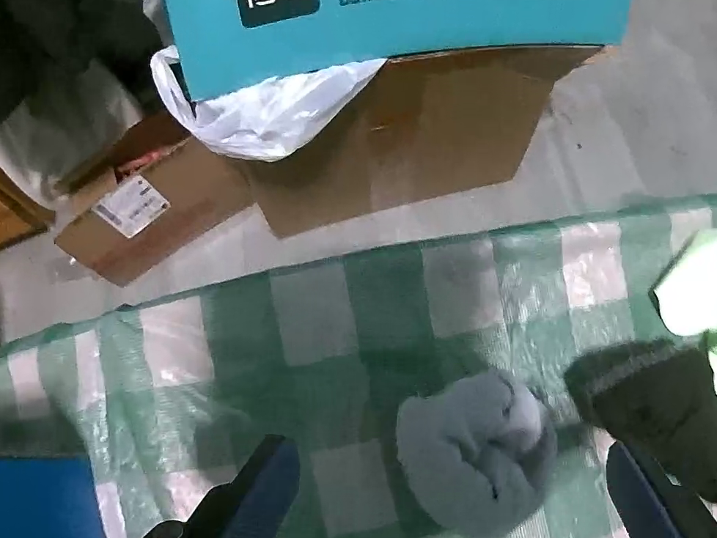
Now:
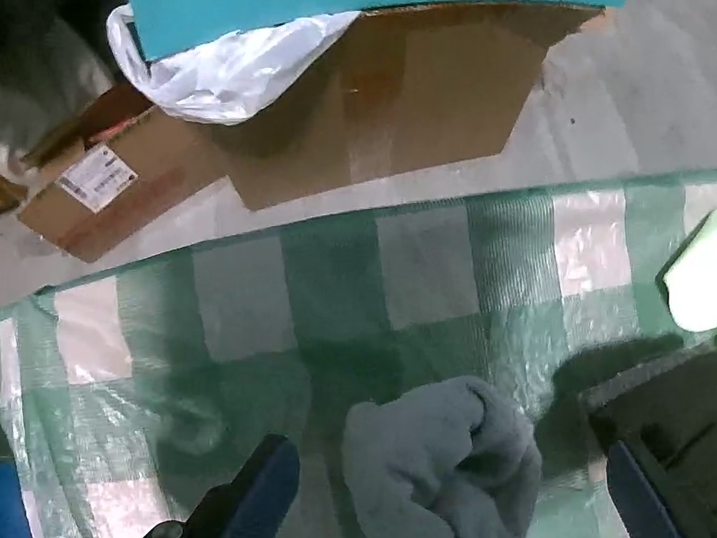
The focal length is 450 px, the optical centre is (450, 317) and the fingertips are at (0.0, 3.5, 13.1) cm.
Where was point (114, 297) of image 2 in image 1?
[199, 312]
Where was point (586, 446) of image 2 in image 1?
[592, 428]
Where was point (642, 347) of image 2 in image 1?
[637, 348]
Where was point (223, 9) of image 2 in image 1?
[263, 56]
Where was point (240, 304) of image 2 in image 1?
[311, 318]
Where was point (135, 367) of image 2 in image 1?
[217, 371]
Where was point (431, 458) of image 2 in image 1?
[472, 431]
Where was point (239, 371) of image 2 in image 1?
[309, 374]
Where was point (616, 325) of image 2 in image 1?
[615, 331]
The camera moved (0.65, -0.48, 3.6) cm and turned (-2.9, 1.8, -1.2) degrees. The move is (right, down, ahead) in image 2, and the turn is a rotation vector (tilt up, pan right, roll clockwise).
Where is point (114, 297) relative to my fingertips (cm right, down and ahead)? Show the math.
Same point in image 1: (199, 312)
Lens distortion: too large to triangulate
Depth by eye ≈ 11.7 cm
Right of the camera ≈ -11.0 cm
Down from the camera ≈ -0.7 cm
From the fingertips = (right, down, depth) − fingertips = (-11.0, -0.7, 11.7) − (0.0, 3.5, 13.1) = (-11.0, -4.2, -1.4) cm
Would closing now pinch that exact spot? no
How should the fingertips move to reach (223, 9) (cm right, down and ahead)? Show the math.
Same point in image 1: (263, 56)
Lens distortion: too large to triangulate
Depth by eye ≈ 19.4 cm
Right of the camera ≈ -13.4 cm
Down from the camera ≈ -18.2 cm
From the fingertips = (right, down, depth) − fingertips = (-13.4, -18.2, 19.4) − (0.0, 3.5, 13.1) = (-13.4, -21.7, 6.3) cm
Would closing now pinch that exact spot? no
